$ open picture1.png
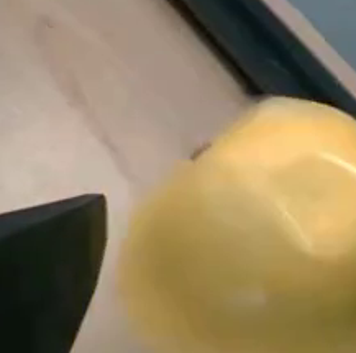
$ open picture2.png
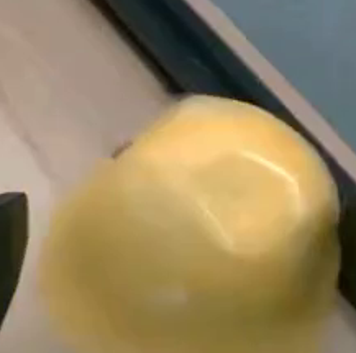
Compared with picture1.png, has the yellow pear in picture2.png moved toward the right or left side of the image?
Left.

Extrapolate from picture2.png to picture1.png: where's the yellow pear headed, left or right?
Right.

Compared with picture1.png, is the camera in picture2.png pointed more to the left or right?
Right.

